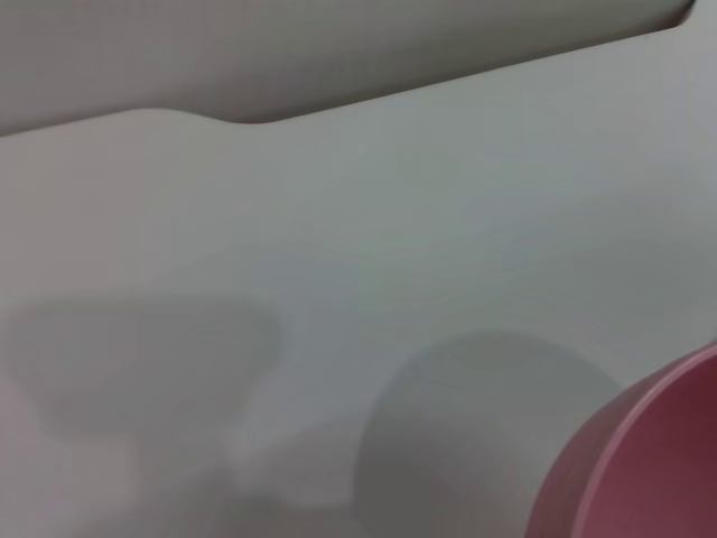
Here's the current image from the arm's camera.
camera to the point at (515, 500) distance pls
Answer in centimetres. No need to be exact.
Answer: 27
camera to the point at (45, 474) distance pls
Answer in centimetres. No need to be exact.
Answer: 24
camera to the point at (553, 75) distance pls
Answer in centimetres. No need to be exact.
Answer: 40
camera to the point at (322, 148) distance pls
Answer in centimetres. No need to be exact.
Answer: 33
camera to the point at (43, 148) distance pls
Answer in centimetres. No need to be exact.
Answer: 30
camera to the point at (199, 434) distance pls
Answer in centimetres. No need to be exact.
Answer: 25
